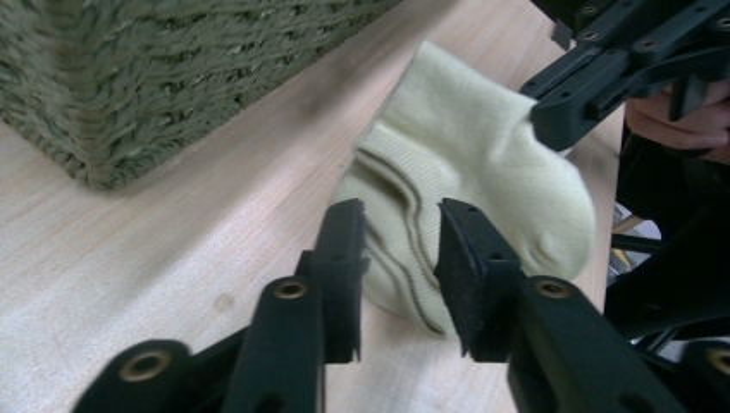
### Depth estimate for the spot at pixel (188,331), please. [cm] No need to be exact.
About 11 cm.

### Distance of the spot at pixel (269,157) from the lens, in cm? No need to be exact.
About 15 cm.

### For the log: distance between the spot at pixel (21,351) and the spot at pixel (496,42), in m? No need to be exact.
About 0.31 m.

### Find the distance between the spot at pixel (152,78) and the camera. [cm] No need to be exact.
About 10 cm.

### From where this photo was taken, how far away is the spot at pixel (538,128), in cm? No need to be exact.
About 13 cm.

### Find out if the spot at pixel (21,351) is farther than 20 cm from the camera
No.

